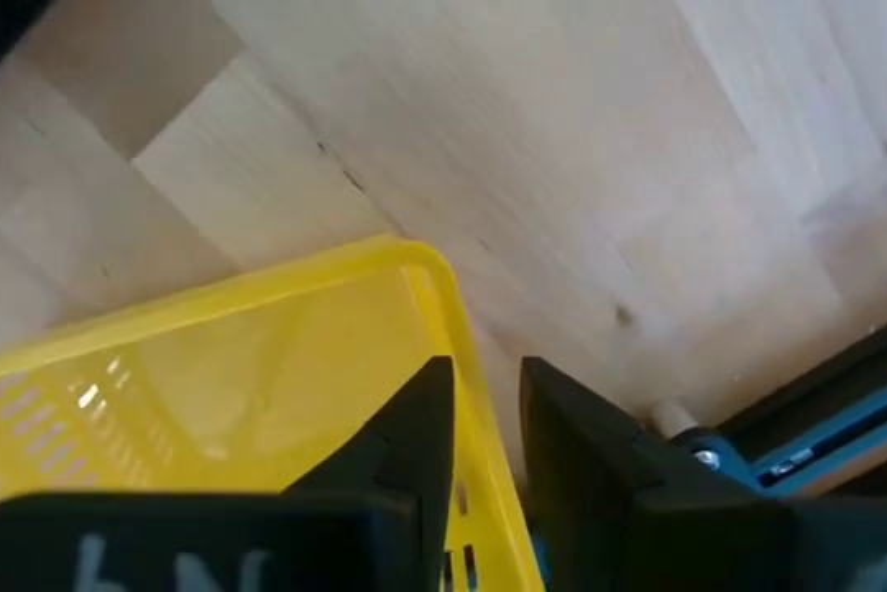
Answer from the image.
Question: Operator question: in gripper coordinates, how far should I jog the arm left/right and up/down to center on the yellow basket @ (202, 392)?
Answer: Shift 8.2 cm to the left and 3.0 cm down.

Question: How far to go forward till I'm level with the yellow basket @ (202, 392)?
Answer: 4.3 cm more.

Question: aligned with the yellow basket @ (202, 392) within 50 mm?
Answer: no

